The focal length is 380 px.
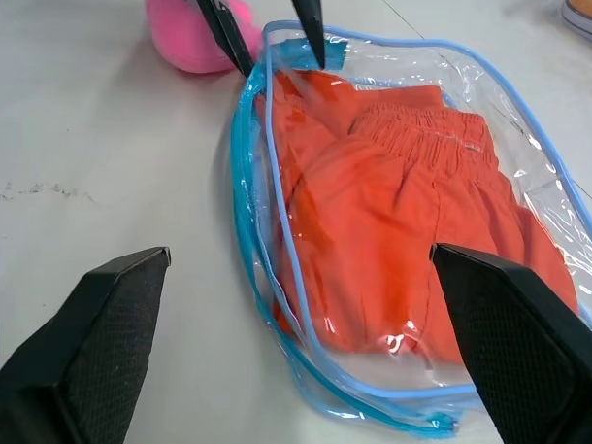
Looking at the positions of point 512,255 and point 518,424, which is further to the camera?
point 512,255

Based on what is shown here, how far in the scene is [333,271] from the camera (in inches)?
7.15

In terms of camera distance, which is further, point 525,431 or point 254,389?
point 254,389

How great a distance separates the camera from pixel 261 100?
243 mm

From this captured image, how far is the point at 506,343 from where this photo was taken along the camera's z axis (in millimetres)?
71

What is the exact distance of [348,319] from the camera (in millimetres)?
173

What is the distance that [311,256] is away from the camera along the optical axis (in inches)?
7.29

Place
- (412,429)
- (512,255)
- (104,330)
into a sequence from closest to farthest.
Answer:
1. (104,330)
2. (412,429)
3. (512,255)

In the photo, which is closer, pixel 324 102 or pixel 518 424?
pixel 518 424

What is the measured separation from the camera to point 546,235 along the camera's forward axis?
23.0cm

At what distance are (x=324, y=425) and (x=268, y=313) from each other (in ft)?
0.178

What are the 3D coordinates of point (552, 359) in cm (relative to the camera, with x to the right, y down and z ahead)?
(4.0, 2.2, 6.0)

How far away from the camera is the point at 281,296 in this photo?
0.175 m

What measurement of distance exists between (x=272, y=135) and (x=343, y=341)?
121 millimetres

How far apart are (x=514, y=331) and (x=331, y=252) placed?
119mm

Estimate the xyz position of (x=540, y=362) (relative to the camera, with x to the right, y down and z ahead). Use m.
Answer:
(0.040, 0.023, 0.063)

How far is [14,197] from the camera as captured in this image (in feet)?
0.693

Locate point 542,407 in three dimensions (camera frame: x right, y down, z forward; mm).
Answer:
(40, 30, 63)

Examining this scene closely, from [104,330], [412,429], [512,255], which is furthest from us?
[512,255]

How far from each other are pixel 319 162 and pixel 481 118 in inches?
5.48

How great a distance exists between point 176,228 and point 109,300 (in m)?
0.155

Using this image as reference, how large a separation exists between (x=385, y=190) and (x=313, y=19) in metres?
0.101

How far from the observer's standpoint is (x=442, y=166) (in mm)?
239
